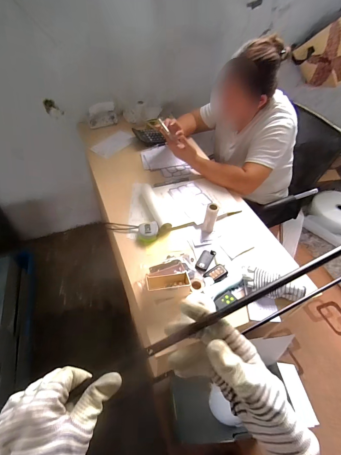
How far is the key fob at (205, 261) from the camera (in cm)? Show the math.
Opposite edges: (212, 250), (199, 271)
True size: about 7.6 cm
Size in the image = sqrt((212 - 199)^2 + (271 - 250)^2) = 25 px
Focal length: about 250 px
Depth = focal length * true size / size in the image = 250 * 7.6 / 25 = 76.0 cm
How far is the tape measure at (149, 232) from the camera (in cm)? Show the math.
Opposite edges: (147, 222), (147, 243)
True size: about 6.7 cm
Size in the image = 243 - 222 = 21 px
Depth = focal length * true size / size in the image = 250 * 6.7 / 21 = 79.8 cm
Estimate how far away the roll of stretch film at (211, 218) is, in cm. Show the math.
Opposite edges: (214, 203), (206, 233)
True size: about 9.9 cm
Size in the image = sqrt((214 - 206)^2 + (233 - 203)^2) = 31 px
Depth = focal length * true size / size in the image = 250 * 9.9 / 31 = 79.8 cm
